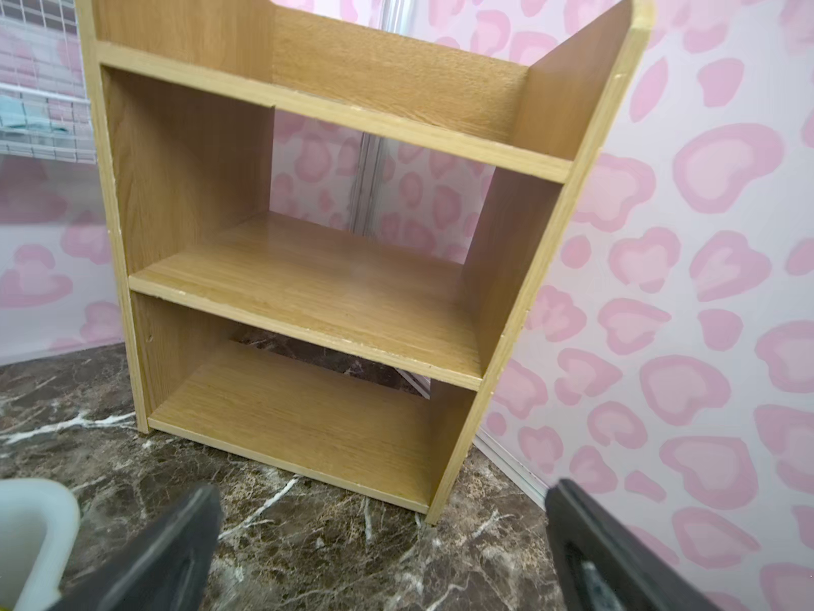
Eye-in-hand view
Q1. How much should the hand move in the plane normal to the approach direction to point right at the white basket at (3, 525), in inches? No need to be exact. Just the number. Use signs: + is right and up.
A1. (-8, -4)

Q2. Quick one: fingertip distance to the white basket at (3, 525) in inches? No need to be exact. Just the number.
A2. 10

